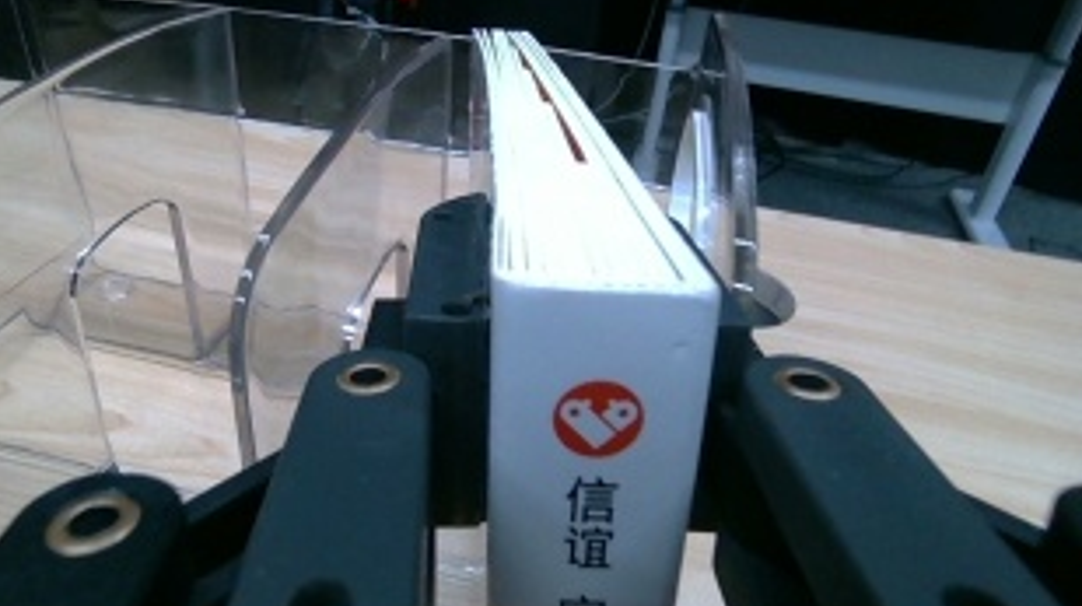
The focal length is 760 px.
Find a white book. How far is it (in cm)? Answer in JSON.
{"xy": [593, 327], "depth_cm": 6.8}
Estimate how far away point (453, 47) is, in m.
0.227
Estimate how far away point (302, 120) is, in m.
0.263
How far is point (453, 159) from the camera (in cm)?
25.1
